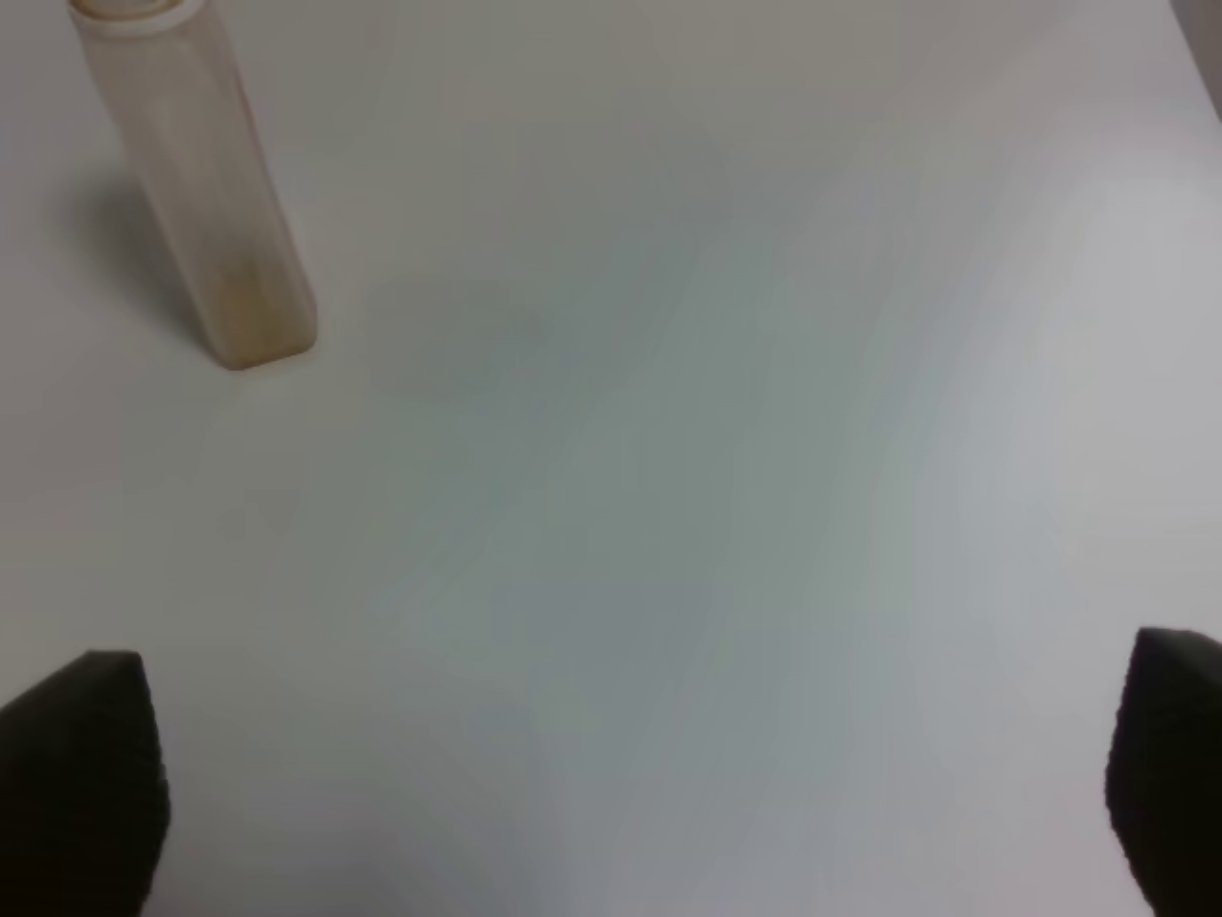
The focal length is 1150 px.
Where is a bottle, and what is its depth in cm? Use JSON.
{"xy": [159, 56], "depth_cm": 35.3}
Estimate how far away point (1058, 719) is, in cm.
35.1
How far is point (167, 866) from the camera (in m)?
0.326
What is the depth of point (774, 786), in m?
0.339
